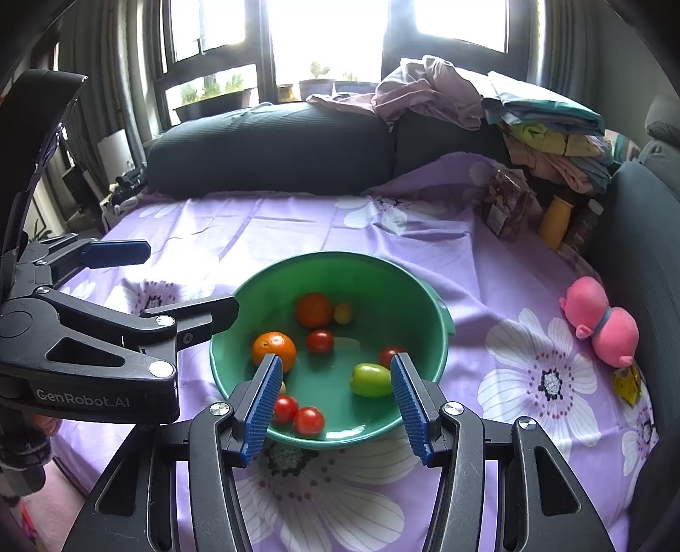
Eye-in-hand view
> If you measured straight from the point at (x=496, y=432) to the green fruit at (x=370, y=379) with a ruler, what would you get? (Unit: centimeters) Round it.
About 16 centimeters.
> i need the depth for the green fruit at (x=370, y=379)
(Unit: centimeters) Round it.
About 23 centimeters.
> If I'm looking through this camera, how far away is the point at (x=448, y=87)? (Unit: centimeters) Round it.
About 38 centimeters.
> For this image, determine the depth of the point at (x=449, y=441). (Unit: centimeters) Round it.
About 7 centimeters.
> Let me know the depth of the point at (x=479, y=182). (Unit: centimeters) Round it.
About 46 centimeters.
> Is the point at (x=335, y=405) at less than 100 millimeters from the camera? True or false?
False.
